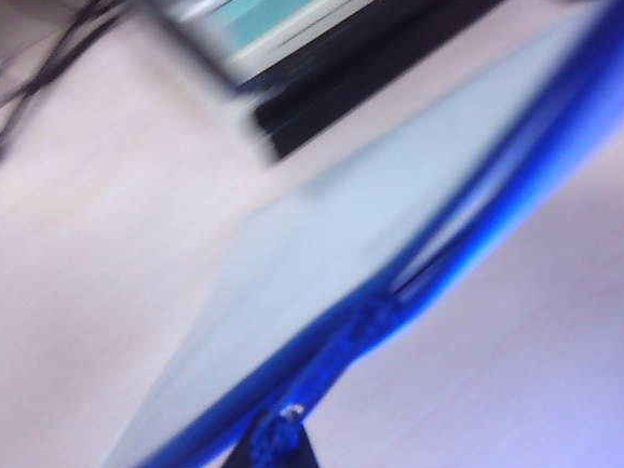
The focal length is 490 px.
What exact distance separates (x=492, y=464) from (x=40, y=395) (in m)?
0.27

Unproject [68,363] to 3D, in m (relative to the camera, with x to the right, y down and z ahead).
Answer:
(-0.154, 0.082, 0.318)

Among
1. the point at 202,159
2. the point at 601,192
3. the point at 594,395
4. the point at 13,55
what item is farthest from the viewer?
the point at 13,55

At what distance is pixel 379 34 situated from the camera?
35.5 centimetres

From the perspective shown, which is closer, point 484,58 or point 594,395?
point 594,395

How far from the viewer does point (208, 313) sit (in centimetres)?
31.8

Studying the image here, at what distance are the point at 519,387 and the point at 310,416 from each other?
11.7cm

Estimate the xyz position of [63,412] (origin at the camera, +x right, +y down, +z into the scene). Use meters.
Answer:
(-0.151, 0.108, 0.304)

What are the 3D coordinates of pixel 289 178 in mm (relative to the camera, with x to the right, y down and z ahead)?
(-16, -40, 355)

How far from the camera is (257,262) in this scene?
328 mm

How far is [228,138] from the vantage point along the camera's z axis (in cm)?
38.1

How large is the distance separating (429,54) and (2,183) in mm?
352

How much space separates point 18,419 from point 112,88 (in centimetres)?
26.6

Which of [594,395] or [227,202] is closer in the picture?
[594,395]

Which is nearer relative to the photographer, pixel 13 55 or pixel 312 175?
pixel 312 175

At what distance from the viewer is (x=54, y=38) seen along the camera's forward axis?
0.46m

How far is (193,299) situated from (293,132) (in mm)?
136

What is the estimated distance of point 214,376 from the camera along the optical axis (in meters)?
0.29

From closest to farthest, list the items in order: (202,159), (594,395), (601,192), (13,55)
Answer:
(594,395) < (601,192) < (202,159) < (13,55)

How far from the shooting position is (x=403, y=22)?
0.36 m

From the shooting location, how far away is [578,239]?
30.1 cm

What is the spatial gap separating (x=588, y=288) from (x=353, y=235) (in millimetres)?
143

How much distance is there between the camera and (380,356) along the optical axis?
288mm
